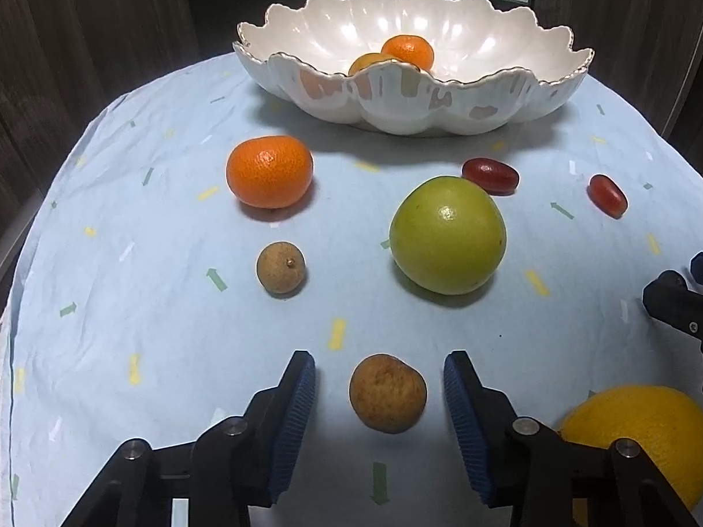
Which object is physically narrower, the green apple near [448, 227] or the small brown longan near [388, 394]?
The small brown longan
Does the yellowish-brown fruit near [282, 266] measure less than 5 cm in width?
Yes
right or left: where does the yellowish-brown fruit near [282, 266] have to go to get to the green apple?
Right
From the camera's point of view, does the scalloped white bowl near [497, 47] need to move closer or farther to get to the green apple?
Closer
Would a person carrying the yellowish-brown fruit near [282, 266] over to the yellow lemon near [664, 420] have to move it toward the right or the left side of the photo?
Right
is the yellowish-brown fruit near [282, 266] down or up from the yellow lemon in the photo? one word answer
Up
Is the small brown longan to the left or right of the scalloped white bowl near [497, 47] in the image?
Left
